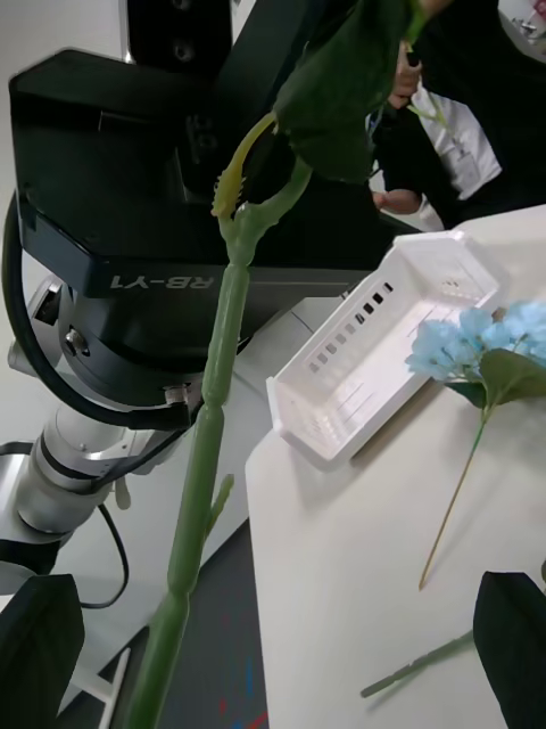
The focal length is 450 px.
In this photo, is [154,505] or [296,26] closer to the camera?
[296,26]

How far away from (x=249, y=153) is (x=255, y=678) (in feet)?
6.42

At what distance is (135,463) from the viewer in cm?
31.2

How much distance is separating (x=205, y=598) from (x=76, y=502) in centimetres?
235.0

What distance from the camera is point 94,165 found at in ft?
0.40

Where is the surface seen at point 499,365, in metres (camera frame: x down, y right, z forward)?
(-0.001, 0.204, 0.389)

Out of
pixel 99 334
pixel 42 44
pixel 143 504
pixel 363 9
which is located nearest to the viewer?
pixel 363 9

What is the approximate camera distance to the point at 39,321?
25.0 centimetres

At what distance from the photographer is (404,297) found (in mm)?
829

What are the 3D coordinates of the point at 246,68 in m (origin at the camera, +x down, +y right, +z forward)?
(-0.079, -0.006, 0.117)

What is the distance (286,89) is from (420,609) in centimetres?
41.4

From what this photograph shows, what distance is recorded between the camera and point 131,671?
2.50m

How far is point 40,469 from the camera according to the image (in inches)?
13.48

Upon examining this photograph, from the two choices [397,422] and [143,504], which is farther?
[143,504]

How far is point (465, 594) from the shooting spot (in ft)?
1.18

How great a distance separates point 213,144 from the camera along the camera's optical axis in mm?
129

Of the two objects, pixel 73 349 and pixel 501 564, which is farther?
pixel 501 564

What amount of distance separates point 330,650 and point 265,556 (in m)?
0.24

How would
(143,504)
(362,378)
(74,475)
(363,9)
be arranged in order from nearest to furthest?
1. (363,9)
2. (74,475)
3. (362,378)
4. (143,504)

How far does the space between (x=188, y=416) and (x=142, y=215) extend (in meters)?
0.11

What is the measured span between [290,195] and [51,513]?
1.129 ft

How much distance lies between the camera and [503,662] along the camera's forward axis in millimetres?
87

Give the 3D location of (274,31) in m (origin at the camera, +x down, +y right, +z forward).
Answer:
(-0.080, 0.002, 0.106)
